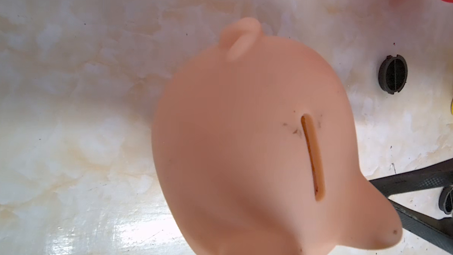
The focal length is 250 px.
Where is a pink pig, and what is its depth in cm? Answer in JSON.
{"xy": [254, 167], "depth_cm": 8.8}
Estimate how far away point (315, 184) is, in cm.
9.5
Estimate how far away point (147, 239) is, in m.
0.17
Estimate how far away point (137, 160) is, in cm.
16.1
